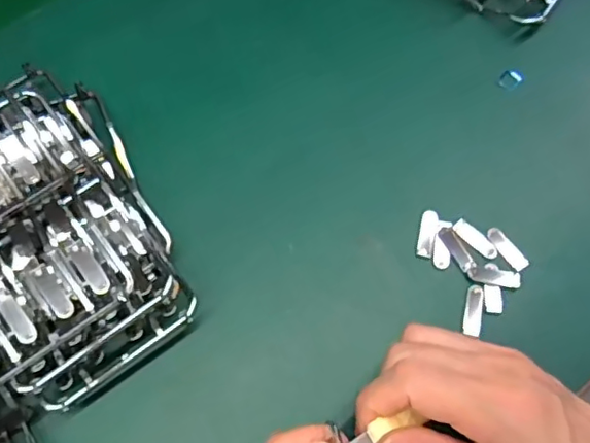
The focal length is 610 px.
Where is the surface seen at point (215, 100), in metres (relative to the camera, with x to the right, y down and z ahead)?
(-0.049, -0.074, 0.370)

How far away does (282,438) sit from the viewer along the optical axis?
0.247 m

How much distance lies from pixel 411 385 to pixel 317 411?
0.080 m

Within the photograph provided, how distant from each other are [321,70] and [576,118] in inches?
6.40

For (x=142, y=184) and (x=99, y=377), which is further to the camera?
(x=142, y=184)

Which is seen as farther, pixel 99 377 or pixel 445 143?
pixel 445 143

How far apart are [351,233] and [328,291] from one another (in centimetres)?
3.7

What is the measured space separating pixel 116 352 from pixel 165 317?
0.029m

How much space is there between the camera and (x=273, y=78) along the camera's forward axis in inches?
14.91

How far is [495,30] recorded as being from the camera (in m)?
0.405

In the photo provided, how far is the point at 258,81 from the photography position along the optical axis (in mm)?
377

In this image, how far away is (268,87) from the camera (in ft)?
1.236

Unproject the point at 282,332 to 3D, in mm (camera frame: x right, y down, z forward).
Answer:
(-7, 58, 318)

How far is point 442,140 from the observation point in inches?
14.52

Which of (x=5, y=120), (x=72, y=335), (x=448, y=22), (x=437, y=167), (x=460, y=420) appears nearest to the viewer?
(x=460, y=420)

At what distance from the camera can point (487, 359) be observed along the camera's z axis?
254mm

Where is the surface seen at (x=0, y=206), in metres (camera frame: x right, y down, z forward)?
(-0.149, -0.008, 0.303)

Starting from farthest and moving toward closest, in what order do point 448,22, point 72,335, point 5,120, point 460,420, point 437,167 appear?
point 448,22
point 437,167
point 5,120
point 72,335
point 460,420

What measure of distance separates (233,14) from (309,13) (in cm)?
5.0

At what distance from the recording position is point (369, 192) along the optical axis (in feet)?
1.165

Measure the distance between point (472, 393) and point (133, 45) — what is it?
0.945 feet

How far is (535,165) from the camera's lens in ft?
1.201

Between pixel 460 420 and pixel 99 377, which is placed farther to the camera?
pixel 99 377
